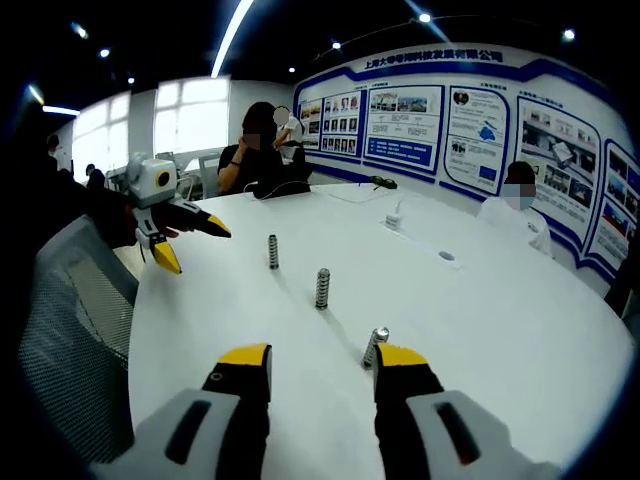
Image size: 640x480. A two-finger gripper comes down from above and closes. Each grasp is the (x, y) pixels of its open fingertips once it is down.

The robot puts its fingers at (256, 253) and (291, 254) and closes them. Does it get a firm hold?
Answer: Yes

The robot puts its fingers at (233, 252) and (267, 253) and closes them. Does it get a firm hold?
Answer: No

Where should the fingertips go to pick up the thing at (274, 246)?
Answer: [[263, 257], [283, 249]]

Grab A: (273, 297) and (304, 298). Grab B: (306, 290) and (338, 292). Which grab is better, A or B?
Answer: B

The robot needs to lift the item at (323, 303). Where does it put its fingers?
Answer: [[315, 283], [331, 299]]

